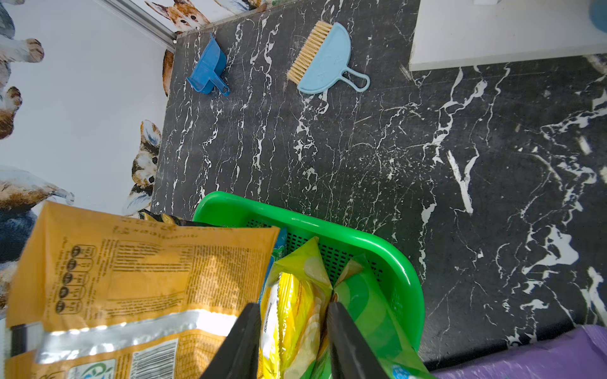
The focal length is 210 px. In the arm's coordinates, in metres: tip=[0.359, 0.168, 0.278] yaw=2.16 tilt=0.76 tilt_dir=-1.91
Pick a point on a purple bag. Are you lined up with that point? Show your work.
Purple bag: pixel (538, 361)
Where the gripper would land if lowered vertically: (382, 248)
Gap right in the picture ≈ 0.151 m
Gap up in the picture ≈ -0.094 m
Picture right, in the arm's axes = (cos(yaw), sin(yaw)) = (cos(2.16), sin(2.16)) = (-0.556, 0.831)
Picture up, in the arm's axes = (-sin(yaw), cos(yaw)) = (-0.831, -0.556)
Move = gap right × picture right + gap up × picture up = 0.151 × (-0.556, 0.831) + (-0.094) × (-0.831, -0.556) = (-0.006, 0.178) m
Goal = tip + move = (0.359, 0.168) + (-0.006, 0.178) = (0.353, 0.346) m
Length of the move = √((-0.006)² + 0.178²) = 0.178 m
Lined up (within 0.02 m)? 0.178 ≥ 0.02, so no
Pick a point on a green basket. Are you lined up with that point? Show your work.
Green basket: pixel (409, 311)
Where the gripper would land if lowered vertically: (382, 248)
Gap right in the picture ≈ 0.038 m
Gap up in the picture ≈ -0.047 m
Picture right, in the arm's axes = (cos(yaw), sin(yaw)) = (cos(2.16), sin(2.16)) = (-0.556, 0.831)
Picture up, in the arm's axes = (-sin(yaw), cos(yaw)) = (-0.831, -0.556)
Move = gap right × picture right + gap up × picture up = 0.038 × (-0.556, 0.831) + (-0.047) × (-0.831, -0.556) = (0.018, 0.058) m
Goal = tip + move = (0.359, 0.168) + (0.018, 0.058) = (0.377, 0.226) m
Length of the move = √(0.018² + 0.058²) = 0.061 m
Lined up (within 0.02 m)? 0.061 ≥ 0.02, so no
